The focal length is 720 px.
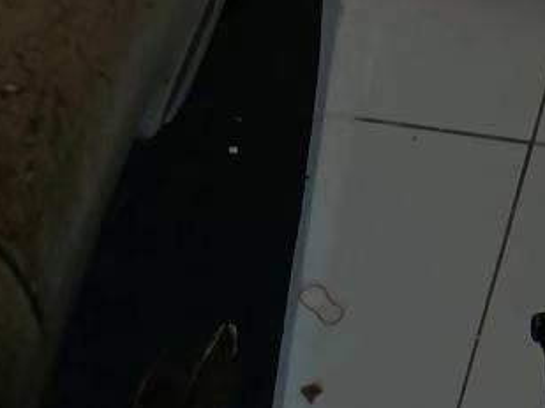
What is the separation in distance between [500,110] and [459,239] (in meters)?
0.125

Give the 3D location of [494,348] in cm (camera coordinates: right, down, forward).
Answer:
(22.3, 14.5, 69.6)

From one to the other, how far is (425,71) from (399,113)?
0.043 meters

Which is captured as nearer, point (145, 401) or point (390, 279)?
point (145, 401)

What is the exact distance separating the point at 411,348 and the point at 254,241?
7.49 inches

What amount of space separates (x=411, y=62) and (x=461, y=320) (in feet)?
0.829

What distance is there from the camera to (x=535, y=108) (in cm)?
63.8

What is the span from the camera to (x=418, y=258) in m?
0.669

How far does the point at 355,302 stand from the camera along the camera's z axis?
0.679 m

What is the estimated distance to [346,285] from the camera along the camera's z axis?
0.678 meters

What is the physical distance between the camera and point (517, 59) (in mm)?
630

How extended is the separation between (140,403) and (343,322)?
24.27 inches

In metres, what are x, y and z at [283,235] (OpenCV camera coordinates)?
(0.011, 0.030, 0.665)

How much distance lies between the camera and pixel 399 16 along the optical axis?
62.1 centimetres

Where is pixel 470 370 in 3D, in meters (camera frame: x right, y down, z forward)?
(0.201, 0.169, 0.706)

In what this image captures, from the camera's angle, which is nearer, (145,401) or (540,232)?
(145,401)

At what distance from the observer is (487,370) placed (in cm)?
70.7

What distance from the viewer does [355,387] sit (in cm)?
70.7

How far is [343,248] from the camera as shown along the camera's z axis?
0.669m

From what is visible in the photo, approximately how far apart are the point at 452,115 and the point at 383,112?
0.207 ft
